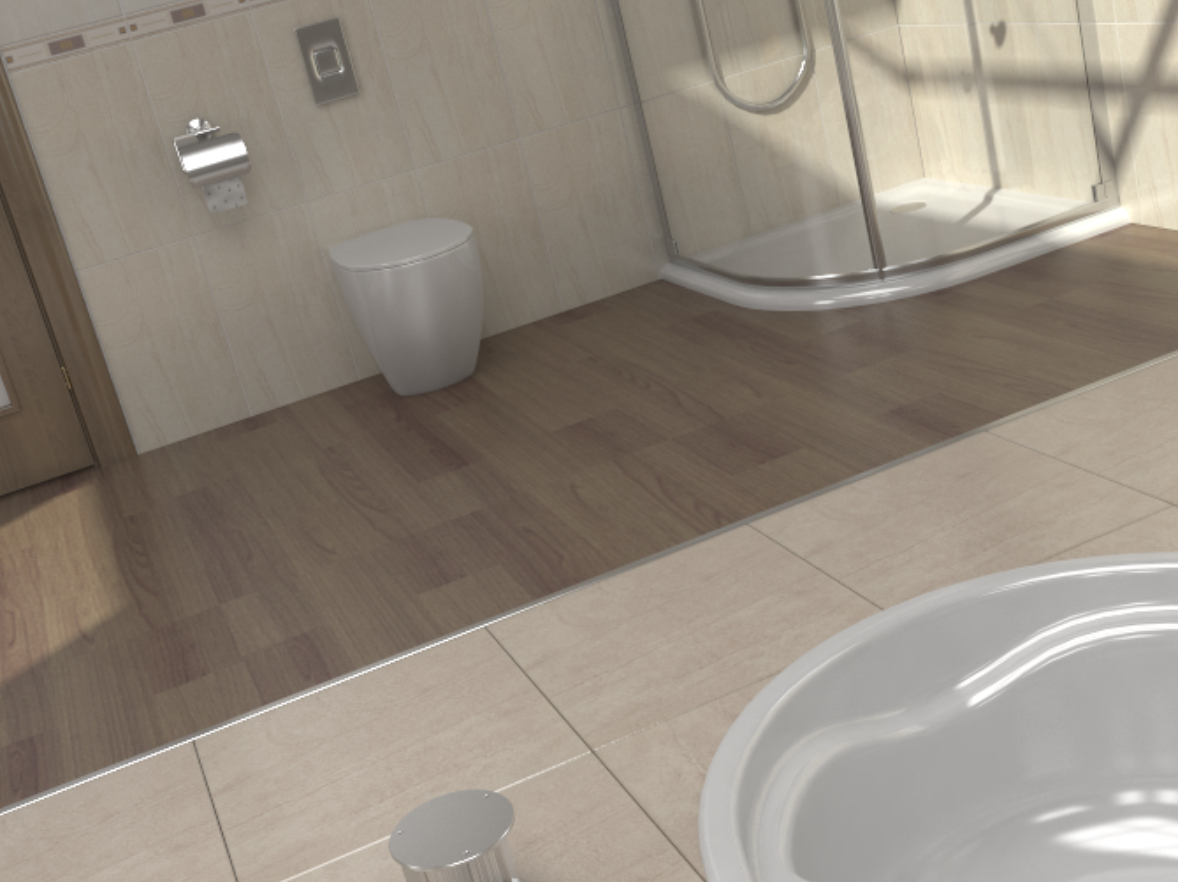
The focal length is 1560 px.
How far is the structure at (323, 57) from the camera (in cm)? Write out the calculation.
Edge pixels: (317, 23), (338, 99)
Actual size ≈ 20.3 cm
Size in the image = √((338 - 317)² + (99 - 23)²) = 79 px
Distance = focal length · actual size / size in the image = 1560 · 20.3 / 79 = 400.9 cm
